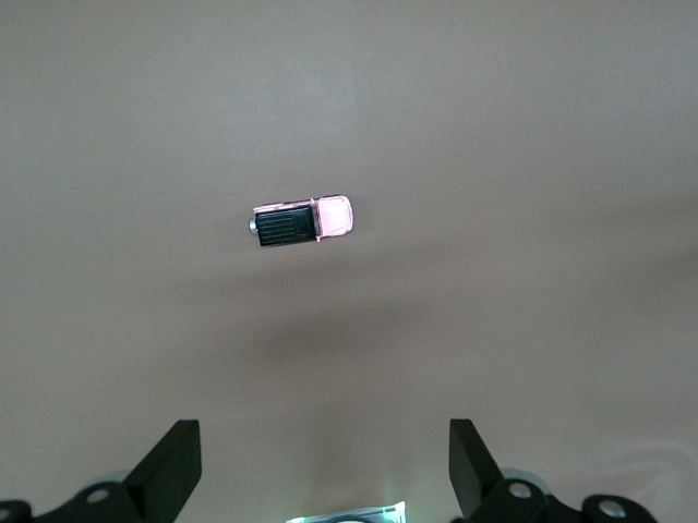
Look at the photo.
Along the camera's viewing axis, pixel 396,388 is 64.3 cm out.
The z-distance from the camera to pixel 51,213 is 54.0 cm.
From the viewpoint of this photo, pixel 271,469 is 65.7 cm away.
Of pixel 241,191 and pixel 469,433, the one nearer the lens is pixel 469,433.
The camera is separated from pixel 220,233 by 56.7 cm.
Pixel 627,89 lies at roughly 56.9 cm from the camera.
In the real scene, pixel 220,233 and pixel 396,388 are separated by 34.3 cm, point to point.
